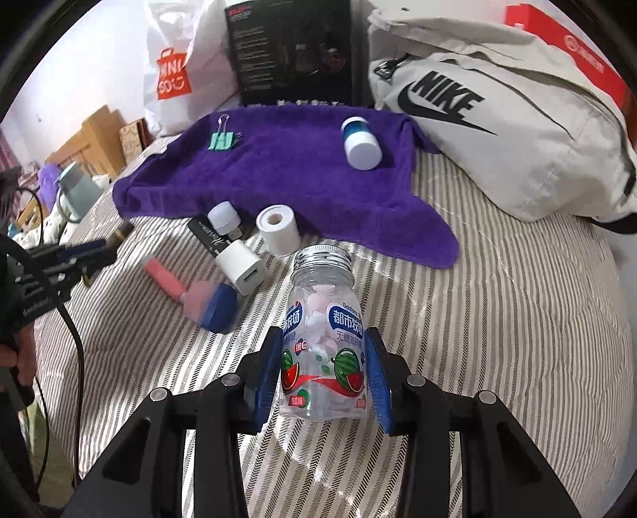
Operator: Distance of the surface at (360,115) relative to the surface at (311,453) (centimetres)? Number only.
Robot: 35.9
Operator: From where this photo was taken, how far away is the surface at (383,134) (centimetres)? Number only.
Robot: 27.4
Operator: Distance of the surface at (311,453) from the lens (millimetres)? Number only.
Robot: 116
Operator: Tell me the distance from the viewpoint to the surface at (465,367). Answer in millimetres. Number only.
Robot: 136
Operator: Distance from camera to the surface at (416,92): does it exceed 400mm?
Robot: No.
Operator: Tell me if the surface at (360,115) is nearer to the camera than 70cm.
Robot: Yes.
